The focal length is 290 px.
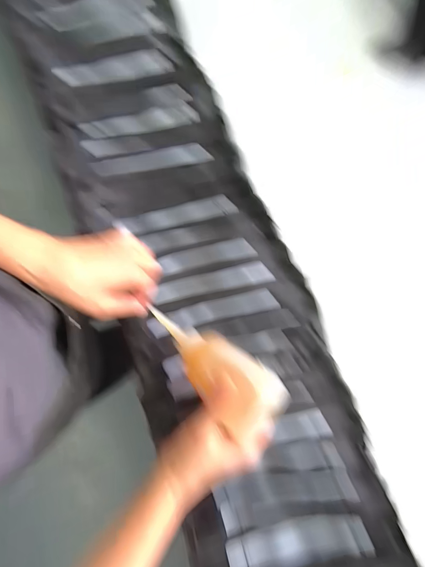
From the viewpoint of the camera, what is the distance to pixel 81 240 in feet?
1.01

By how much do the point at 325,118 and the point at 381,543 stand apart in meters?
0.66

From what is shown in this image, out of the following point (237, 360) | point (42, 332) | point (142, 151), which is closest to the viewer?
point (237, 360)

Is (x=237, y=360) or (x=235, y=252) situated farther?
(x=235, y=252)

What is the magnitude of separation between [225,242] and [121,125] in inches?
9.12

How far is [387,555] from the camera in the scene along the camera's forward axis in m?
0.32

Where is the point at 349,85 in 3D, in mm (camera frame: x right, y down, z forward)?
(247, -357, 528)

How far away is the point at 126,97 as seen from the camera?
0.44m

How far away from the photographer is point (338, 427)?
351mm

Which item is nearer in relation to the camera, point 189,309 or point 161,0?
point 189,309

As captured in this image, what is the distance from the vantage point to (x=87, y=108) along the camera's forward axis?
1.415 feet

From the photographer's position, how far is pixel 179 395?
14.09 inches

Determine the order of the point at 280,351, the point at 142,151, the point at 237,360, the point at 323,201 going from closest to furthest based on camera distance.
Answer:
1. the point at 237,360
2. the point at 280,351
3. the point at 142,151
4. the point at 323,201

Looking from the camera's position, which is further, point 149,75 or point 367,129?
point 367,129

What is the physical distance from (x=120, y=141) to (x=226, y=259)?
0.762 ft

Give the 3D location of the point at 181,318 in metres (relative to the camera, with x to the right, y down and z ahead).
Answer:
(-0.040, 0.045, 0.377)

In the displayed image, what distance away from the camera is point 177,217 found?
40.3 centimetres

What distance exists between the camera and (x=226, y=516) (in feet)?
1.13

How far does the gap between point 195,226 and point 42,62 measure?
338mm

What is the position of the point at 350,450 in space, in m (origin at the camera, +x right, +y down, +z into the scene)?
(0.165, 0.198, 0.348)

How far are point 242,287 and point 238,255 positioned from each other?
1.66 inches

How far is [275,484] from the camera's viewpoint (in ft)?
1.16

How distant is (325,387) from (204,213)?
272 mm
